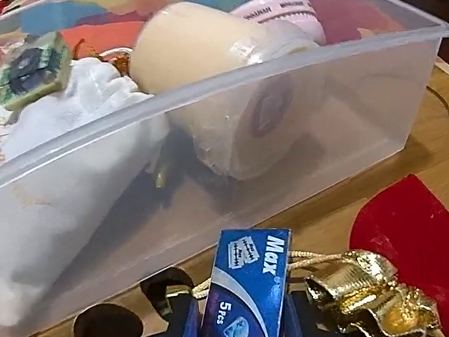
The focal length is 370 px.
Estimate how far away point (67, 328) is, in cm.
12.5
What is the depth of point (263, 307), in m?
0.12
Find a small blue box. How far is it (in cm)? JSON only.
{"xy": [248, 282], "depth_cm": 12.1}
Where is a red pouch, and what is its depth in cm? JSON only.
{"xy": [402, 224], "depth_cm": 14.6}
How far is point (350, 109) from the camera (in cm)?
13.2
